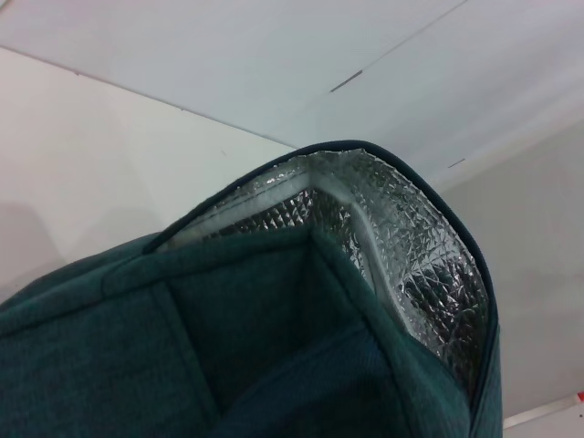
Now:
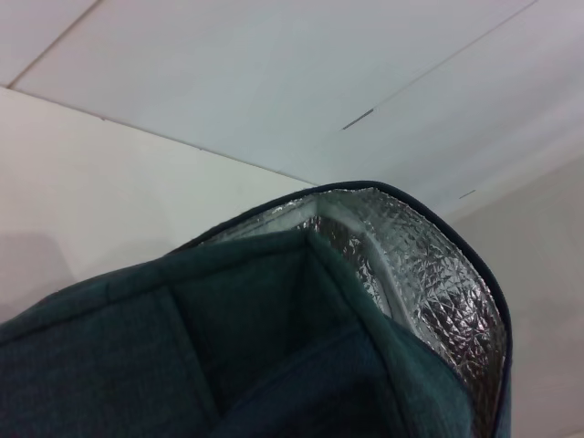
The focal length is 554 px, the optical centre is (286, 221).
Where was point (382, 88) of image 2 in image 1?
[371, 48]
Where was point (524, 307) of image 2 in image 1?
[510, 276]
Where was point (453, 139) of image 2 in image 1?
[444, 104]
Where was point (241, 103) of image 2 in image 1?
[223, 61]
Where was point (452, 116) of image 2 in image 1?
[443, 80]
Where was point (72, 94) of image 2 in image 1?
[42, 46]
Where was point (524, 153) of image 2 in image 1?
[515, 121]
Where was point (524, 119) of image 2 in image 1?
[516, 86]
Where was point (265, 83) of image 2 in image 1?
[248, 39]
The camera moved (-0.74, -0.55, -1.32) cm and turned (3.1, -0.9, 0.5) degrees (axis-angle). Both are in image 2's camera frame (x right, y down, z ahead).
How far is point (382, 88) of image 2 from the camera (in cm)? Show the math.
Match in image 1: (371, 48)
Lens distortion: small
Corrected for the turn = (371, 48) rotated by (-3.1, 0.9, -0.5) degrees = (377, 79)
Parallax in y = 79 − 88 = -9 px, too small to triangulate
Estimated depth ≈ 61.3 cm
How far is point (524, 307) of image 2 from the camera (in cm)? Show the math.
Match in image 1: (510, 276)
Lens distortion: small
Corrected for the turn = (510, 276) rotated by (-3.1, 0.9, -0.5) degrees = (522, 305)
Parallax in x = 522 − 524 = -2 px, too small to triangulate
Estimated depth ≈ 142.4 cm
